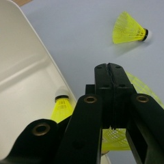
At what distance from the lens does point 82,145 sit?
5.3 cm

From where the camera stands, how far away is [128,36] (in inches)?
11.37

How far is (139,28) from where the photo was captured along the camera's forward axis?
0.946 feet

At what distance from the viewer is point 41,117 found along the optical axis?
0.30 m

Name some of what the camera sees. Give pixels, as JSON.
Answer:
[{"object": "yellow mesh", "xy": [143, 89]}]

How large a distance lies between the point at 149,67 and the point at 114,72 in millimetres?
240

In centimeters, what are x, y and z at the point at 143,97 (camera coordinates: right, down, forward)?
(3.4, 0.8, 7.8)

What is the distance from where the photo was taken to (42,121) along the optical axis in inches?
2.65

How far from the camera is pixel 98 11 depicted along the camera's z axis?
1.110ft

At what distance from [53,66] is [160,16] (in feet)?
0.90

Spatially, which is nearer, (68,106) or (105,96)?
(105,96)

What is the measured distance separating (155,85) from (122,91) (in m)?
0.26

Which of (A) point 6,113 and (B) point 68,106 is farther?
(A) point 6,113

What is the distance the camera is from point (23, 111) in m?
0.30

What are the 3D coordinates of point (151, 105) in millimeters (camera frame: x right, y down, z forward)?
(34, 12, 70)

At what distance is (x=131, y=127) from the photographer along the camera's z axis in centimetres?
8.0

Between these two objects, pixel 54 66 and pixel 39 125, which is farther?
pixel 54 66

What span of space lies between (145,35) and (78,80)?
0.17 meters
